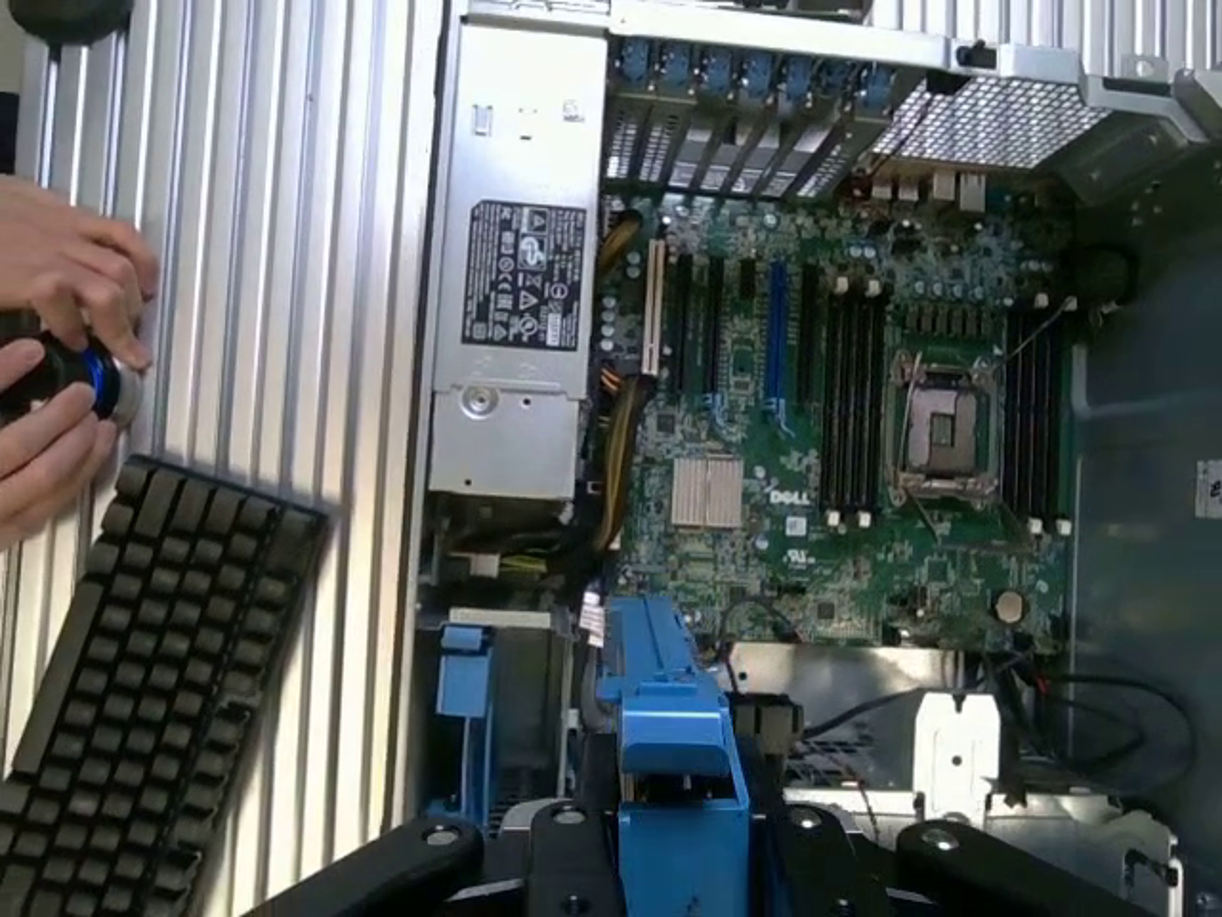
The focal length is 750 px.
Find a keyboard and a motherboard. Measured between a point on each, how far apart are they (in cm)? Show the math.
Keyboard: at (144, 690), depth ≈ 43.7 cm
Motherboard: at (860, 419), depth ≈ 48.8 cm
Offset across the image ≈ 46.6 cm
Depth offset = 48.8 - 43.7 = 5.1 cm
Distance = √(offset across the image² + depth offset²) = √(46.6² + 5.1²) = 46.9 cm
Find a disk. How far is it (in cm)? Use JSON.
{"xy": [667, 734], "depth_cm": 11.0}
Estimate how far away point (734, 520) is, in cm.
47.0
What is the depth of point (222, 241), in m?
0.478
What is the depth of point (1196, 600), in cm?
39.9
